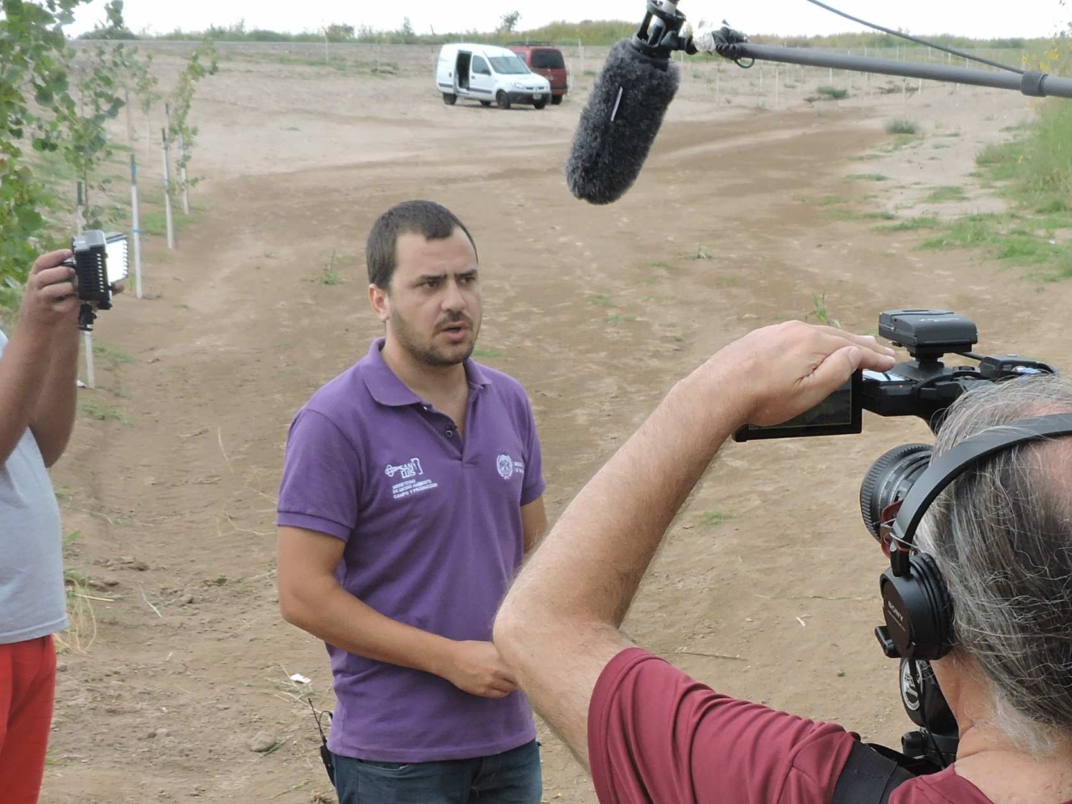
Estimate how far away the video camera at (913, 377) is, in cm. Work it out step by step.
Opposite edges: (735, 435), (1052, 369)
Physical size: about 32.6 cm
Apparent size = sqrt((1052 - 735)^2 + (435 - 369)^2) = 324 px
Focal length: about 1720 px
Depth = focal length * physical size / apparent size = 1720 * 32.6 / 324 = 173.1 cm
